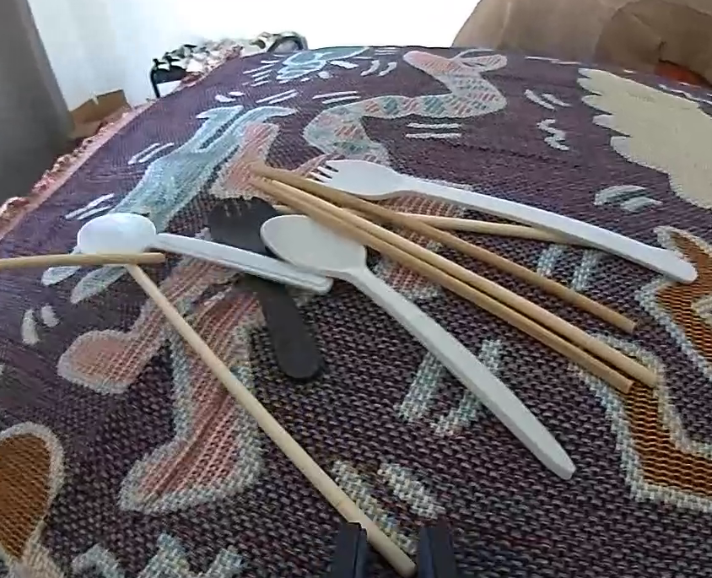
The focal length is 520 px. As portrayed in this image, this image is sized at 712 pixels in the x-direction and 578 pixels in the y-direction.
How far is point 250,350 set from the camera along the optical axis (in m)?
0.18

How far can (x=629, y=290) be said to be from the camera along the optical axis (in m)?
0.17

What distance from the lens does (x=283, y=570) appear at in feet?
0.38

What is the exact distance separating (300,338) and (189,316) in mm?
52

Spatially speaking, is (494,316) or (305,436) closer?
(305,436)

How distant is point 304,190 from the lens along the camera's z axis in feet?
0.80

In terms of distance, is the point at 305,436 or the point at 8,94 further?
the point at 8,94

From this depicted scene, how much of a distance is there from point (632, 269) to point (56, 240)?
308 mm

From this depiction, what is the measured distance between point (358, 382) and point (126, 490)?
81 millimetres

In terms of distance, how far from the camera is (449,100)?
33.7 cm

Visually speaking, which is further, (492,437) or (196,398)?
(196,398)

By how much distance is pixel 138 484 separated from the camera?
142 millimetres

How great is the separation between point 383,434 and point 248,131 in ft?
0.88

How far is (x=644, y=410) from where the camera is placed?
0.443ft

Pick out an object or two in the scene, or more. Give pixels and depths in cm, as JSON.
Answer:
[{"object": "white fork", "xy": [515, 210], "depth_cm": 20.9}, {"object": "black fork", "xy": [271, 299], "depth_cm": 19.6}]

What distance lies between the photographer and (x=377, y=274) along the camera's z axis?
0.20m

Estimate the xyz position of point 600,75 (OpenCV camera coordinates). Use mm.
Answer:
(193, -187, 372)

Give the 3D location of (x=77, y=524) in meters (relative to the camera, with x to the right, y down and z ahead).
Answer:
(-0.089, 0.068, 0.133)
